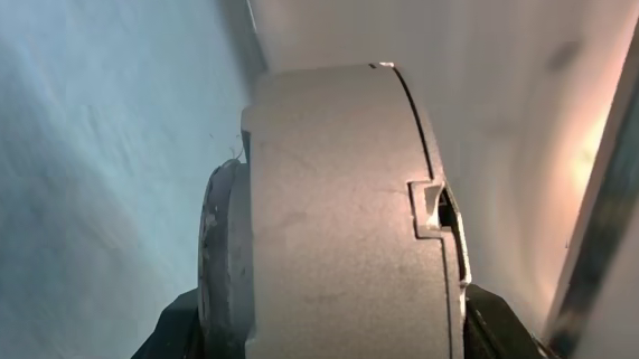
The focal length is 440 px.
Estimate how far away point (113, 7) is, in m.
0.269
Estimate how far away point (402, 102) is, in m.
0.080
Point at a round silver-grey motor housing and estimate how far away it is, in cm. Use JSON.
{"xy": [334, 272], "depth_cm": 6.6}
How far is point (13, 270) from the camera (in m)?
0.167
